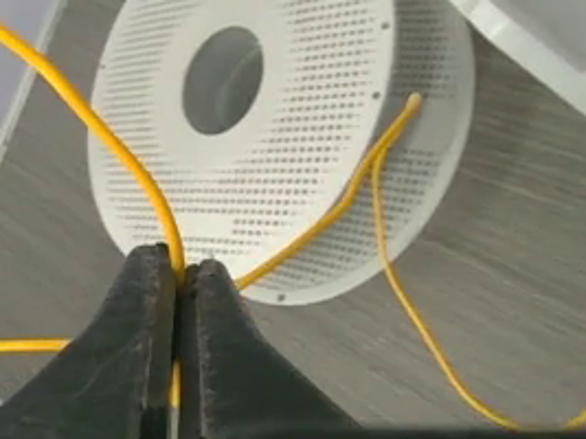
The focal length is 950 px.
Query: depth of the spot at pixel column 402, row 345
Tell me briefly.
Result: The distance between the lens and the spot at pixel column 402, row 345 is 44 centimeters.
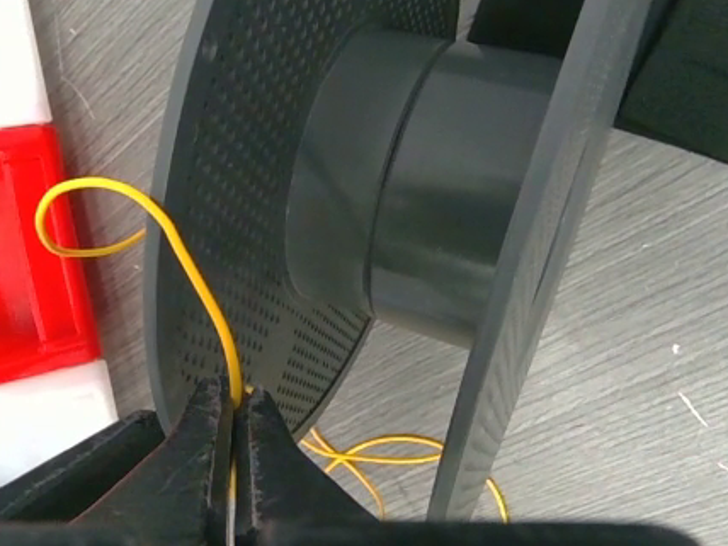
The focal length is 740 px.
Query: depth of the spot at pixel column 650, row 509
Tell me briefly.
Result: The distance between the lens and the spot at pixel column 650, row 509 is 32 centimeters.
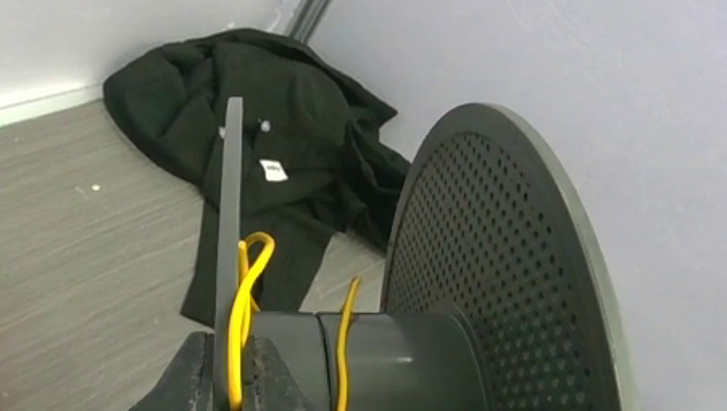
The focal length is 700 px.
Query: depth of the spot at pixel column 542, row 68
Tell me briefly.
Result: The distance between the lens and the spot at pixel column 542, row 68 is 84 centimeters.
